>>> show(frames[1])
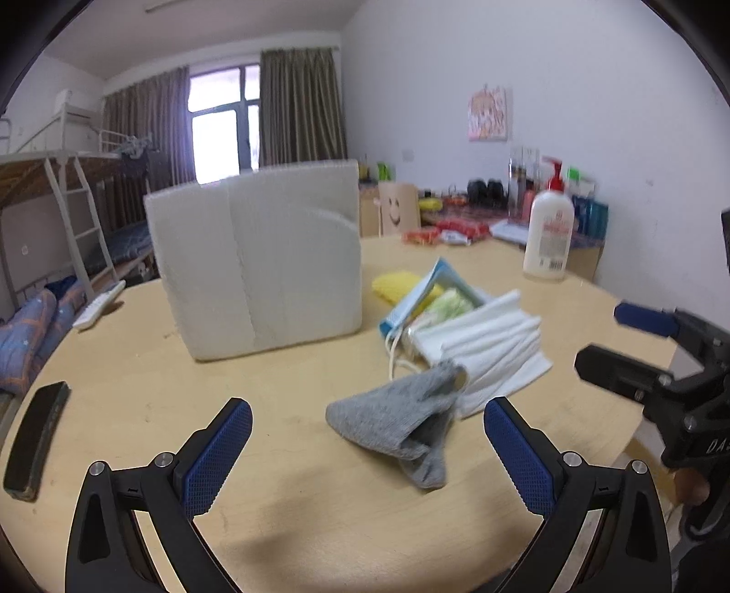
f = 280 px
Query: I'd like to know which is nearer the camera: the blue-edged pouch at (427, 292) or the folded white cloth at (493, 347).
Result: folded white cloth
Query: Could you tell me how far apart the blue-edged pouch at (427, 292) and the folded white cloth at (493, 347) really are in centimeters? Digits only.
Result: 8.6
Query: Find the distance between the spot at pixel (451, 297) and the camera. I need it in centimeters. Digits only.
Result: 25.0
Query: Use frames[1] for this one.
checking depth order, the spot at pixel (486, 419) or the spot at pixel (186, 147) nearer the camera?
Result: spot at pixel (486, 419)
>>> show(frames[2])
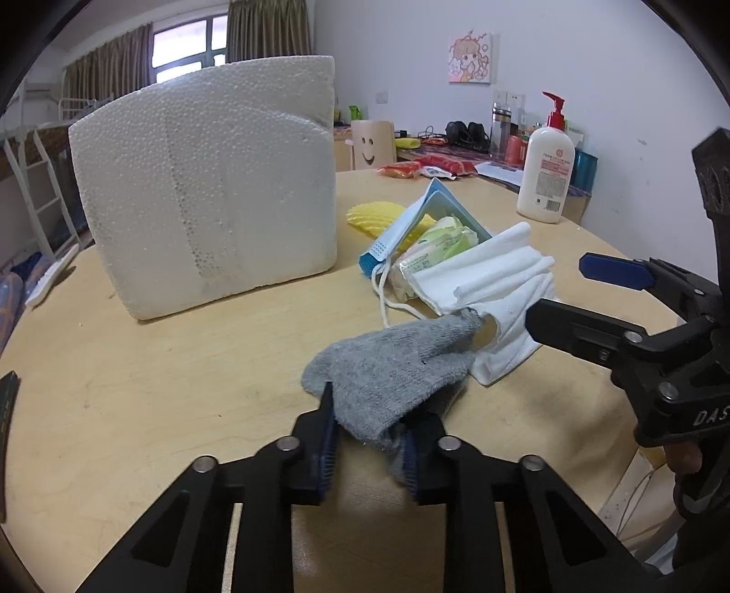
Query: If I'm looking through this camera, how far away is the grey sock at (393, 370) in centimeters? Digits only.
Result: 10.5
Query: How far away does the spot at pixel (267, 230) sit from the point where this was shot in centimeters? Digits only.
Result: 17.1
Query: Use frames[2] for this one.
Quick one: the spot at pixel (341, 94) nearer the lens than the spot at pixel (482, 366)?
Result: no
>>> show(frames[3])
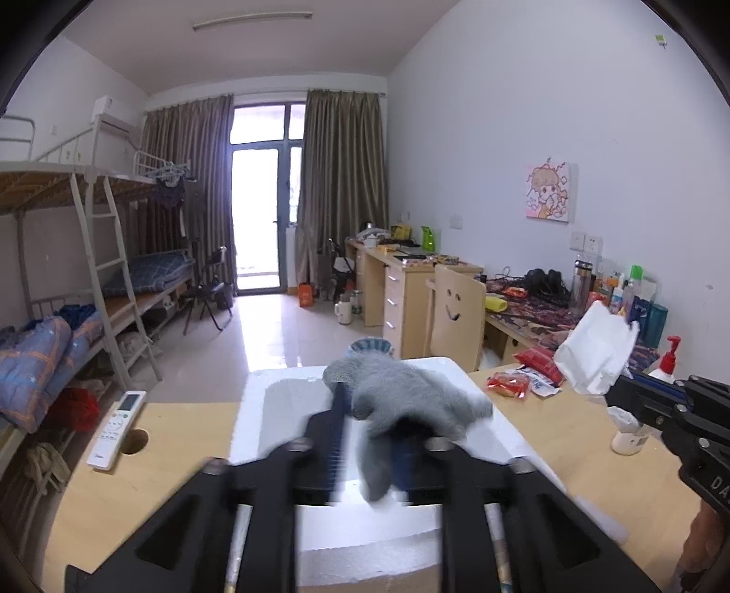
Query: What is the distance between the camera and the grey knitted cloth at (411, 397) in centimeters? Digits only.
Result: 9.1
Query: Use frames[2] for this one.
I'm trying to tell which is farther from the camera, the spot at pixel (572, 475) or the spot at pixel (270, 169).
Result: spot at pixel (270, 169)
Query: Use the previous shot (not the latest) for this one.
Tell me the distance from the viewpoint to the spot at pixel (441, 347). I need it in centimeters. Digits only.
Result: 11.8
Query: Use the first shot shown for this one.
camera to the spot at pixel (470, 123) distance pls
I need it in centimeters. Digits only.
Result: 122.7
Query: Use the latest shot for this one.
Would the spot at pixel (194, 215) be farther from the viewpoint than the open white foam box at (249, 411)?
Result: yes
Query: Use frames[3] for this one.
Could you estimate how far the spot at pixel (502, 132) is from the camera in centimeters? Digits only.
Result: 128.5
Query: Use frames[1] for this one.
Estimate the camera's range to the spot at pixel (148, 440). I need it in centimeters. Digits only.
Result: 15.1
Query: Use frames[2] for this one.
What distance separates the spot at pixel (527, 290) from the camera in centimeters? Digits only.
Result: 14.5
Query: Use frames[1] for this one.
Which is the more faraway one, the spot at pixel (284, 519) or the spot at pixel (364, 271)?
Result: spot at pixel (364, 271)
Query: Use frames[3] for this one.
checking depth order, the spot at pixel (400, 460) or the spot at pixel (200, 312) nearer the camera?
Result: spot at pixel (400, 460)
